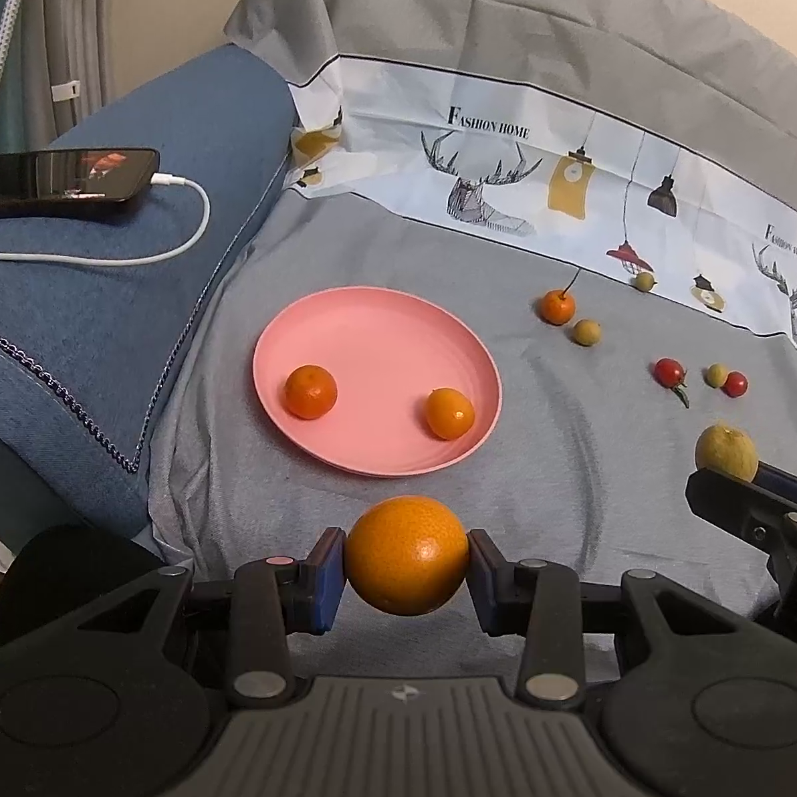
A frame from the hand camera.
Query: Taking image rows numbered from the top, is the row of the white illustrated cloth banner minus the row of the yellow-green fruit near 724,447 positive or negative?
(a) positive
(b) negative
Result: b
Query: In the OpenGL convention, where the camera looks down the negative z axis, which object has the more negative z value, the white illustrated cloth banner or the yellow-green fruit near 724,447?
(a) the white illustrated cloth banner
(b) the yellow-green fruit
Result: a
Query: Compared with the right side of the image, does the left side show less or more of the white illustrated cloth banner?
(a) less
(b) more
Result: a
Query: Would the yellow-green fruit near 724,447 get closer to the centre if the camera's view shifted left?
(a) yes
(b) no
Result: b
